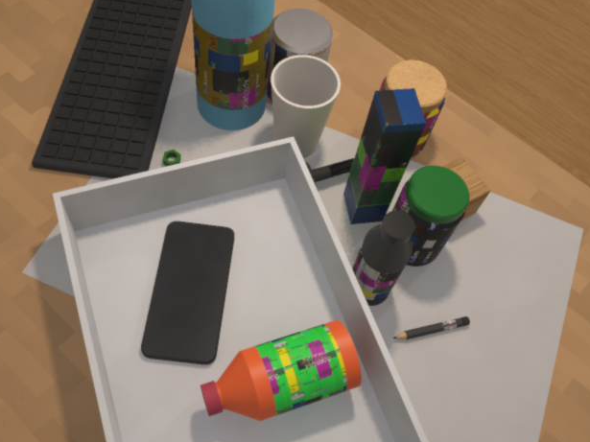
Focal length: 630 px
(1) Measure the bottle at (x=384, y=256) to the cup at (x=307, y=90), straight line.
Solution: 25.4 cm
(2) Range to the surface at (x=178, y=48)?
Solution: 83.5 cm
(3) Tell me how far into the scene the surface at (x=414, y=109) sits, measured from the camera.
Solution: 59.4 cm
